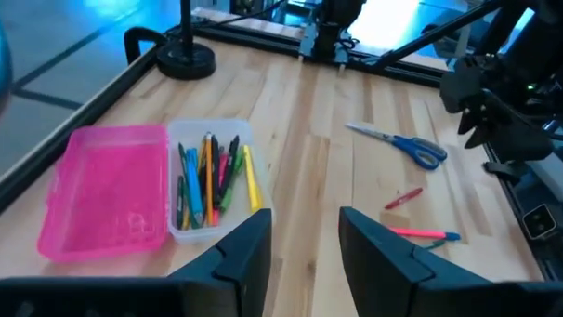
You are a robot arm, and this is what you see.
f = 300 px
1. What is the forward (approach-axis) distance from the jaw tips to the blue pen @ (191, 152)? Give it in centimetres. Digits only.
34.9
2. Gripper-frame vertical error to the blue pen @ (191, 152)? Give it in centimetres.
down 7.8
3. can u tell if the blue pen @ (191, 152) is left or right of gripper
left
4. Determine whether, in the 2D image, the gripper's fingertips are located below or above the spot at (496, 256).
above
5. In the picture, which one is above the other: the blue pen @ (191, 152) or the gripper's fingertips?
the blue pen @ (191, 152)
